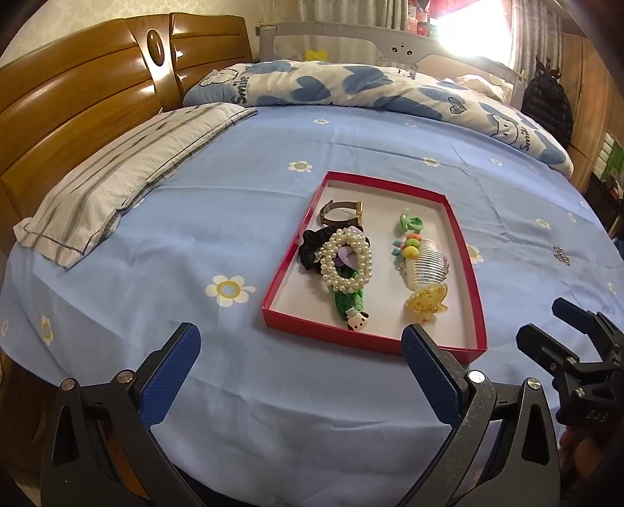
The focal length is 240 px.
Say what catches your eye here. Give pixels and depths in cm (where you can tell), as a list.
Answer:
- red tray (292,251): 26.2 cm
- pearl bracelet (345,259)
- watch (341,213): 34.8 cm

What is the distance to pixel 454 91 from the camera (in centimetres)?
72.0

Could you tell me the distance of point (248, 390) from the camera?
0.562 ft

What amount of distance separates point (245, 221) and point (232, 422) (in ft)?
0.841

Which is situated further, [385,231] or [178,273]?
[385,231]

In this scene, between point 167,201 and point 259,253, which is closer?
point 259,253

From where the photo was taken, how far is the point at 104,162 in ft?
1.374

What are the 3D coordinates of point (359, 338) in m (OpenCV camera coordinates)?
(0.047, 0.066, 0.186)

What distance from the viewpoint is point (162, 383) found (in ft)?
0.226

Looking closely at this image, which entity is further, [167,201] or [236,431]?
[167,201]

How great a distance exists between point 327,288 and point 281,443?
0.521ft

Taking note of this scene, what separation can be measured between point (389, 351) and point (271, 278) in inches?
5.60

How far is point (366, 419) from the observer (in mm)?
152

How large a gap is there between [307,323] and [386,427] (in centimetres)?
11.1

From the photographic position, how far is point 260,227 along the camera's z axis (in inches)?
12.71

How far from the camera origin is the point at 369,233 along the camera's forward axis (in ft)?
1.042

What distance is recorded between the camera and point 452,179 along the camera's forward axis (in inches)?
17.31

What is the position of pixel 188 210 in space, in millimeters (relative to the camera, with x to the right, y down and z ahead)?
(-185, -77, 359)
